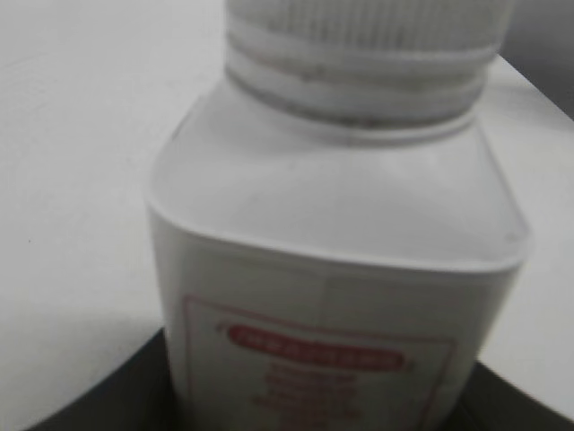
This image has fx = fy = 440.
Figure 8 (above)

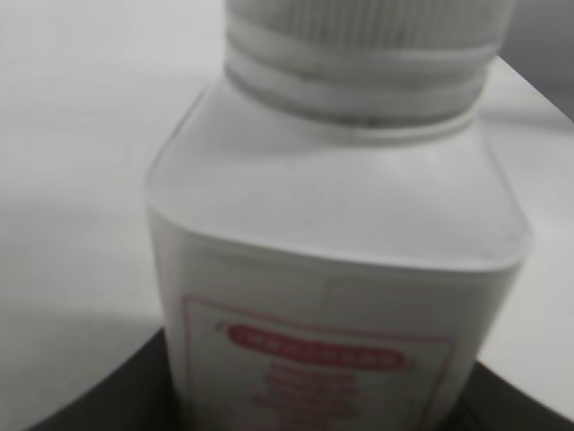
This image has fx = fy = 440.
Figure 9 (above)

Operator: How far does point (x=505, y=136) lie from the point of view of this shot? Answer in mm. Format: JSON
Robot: {"result_mm": 297}
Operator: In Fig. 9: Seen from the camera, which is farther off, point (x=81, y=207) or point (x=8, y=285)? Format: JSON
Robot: {"result": "point (x=81, y=207)"}
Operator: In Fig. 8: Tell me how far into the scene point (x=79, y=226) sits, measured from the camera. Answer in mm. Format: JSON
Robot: {"result_mm": 171}
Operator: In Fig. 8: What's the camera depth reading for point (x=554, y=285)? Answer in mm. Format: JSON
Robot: {"result_mm": 179}
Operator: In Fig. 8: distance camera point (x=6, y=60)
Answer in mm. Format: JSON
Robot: {"result_mm": 291}
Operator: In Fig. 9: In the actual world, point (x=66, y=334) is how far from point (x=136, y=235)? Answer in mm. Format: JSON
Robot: {"result_mm": 50}
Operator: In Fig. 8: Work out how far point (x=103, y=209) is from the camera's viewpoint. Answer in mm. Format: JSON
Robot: {"result_mm": 183}
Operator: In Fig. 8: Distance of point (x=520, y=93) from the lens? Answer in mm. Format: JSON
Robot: {"result_mm": 372}
